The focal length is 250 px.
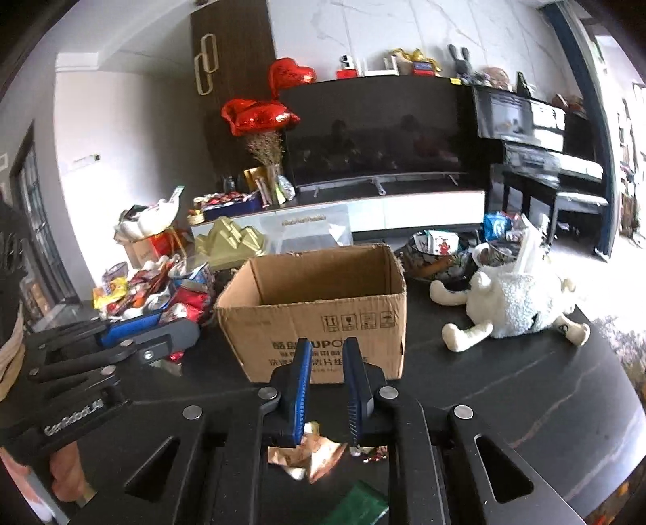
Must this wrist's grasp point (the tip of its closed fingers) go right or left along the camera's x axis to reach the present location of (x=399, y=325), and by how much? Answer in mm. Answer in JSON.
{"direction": "right", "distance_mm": 82}

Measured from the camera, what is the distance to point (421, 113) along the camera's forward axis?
4.181 feet

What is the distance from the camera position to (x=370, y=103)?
4.200 feet

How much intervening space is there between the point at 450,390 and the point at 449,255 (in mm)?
278

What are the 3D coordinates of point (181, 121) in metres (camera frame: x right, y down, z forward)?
(-1.619, -1.743, 2.011)

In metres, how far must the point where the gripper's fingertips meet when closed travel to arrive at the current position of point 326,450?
0.183

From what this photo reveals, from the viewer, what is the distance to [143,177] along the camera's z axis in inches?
80.11

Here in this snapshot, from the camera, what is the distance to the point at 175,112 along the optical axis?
1944mm

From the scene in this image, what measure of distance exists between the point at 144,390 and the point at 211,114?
6.109ft

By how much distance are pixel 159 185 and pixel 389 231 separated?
2.655 meters

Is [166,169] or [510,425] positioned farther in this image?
[166,169]

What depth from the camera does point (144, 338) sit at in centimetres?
10.3

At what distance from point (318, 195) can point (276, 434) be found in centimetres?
158.3

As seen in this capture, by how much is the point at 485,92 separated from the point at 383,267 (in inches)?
63.36

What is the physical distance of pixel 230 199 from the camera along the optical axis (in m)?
1.484

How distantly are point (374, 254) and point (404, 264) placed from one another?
0.208m

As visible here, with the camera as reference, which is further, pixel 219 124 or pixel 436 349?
pixel 219 124

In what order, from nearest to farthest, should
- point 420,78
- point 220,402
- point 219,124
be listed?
point 220,402 < point 420,78 < point 219,124

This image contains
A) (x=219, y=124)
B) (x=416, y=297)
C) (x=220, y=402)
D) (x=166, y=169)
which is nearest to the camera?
(x=220, y=402)

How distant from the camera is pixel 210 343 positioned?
0.452 meters

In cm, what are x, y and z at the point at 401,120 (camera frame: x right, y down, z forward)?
(47.9, -101.6, 132.3)

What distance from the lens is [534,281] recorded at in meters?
0.305

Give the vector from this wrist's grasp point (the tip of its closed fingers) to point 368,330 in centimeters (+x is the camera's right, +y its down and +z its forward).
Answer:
(4.6, 2.3, 14.7)

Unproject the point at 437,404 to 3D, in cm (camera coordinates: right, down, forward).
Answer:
(14.9, 16.9, 28.0)

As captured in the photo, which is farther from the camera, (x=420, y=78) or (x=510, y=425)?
(x=420, y=78)

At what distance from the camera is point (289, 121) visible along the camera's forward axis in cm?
137.5

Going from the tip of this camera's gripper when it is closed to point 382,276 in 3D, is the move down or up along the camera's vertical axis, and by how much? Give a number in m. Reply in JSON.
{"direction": "up", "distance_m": 0.038}
